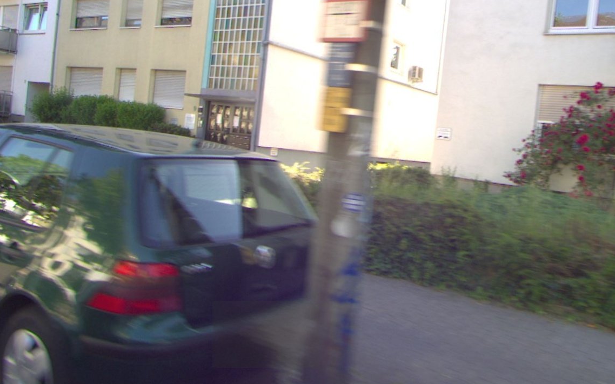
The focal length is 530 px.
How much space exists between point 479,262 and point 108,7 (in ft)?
65.6

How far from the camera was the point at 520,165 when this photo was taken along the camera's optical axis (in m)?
11.8

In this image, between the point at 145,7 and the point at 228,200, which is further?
the point at 145,7

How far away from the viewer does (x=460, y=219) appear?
5988 millimetres

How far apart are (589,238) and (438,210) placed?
1.92 m

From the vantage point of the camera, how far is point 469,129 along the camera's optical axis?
13141mm

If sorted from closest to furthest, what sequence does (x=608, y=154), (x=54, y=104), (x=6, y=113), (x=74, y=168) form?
(x=74, y=168) → (x=608, y=154) → (x=54, y=104) → (x=6, y=113)

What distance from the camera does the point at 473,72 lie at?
13058 mm

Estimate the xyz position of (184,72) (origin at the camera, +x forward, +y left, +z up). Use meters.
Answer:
(19.02, 4.26, 4.03)

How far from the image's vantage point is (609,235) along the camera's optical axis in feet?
21.1

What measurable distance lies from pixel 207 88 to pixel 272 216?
51.1 feet

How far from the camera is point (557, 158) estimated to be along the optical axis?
10832mm

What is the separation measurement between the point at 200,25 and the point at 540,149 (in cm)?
1214

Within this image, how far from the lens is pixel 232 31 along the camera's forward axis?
17.3m

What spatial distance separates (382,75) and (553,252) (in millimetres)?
4123

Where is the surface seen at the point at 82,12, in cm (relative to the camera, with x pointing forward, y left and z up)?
(2272, 916, 714)

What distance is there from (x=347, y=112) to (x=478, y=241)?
157 inches

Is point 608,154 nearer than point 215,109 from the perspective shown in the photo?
Yes

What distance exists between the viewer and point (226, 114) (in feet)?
59.4

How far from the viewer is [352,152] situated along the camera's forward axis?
2469 millimetres

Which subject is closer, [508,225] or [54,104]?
[508,225]

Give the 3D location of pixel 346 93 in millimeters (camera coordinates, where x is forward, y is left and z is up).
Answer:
(2445, -183, 441)

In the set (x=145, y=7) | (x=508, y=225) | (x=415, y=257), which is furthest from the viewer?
(x=145, y=7)
